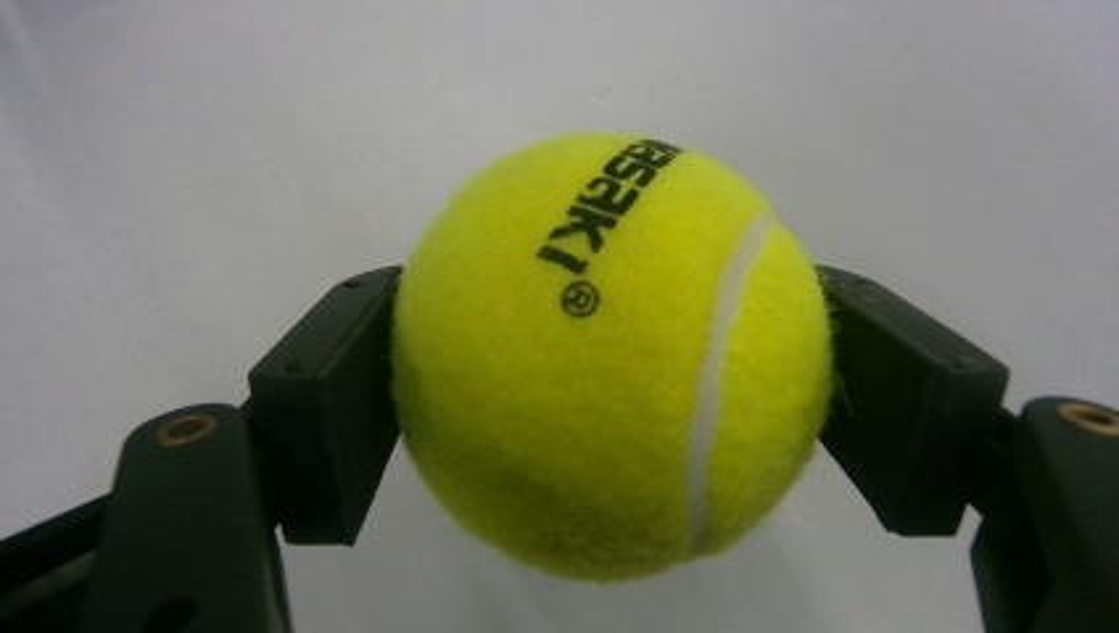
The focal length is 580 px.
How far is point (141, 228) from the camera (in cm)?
19.2
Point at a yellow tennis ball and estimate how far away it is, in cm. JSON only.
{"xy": [610, 336], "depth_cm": 6.9}
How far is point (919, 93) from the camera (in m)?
0.171
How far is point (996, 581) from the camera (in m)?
0.066
